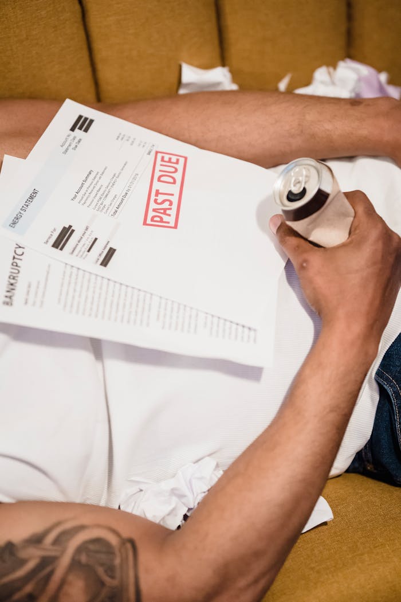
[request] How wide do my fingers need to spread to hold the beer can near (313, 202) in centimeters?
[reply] My estimate is 6.1 centimetres.
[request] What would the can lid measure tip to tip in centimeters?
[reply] Maybe 5.5 centimetres.
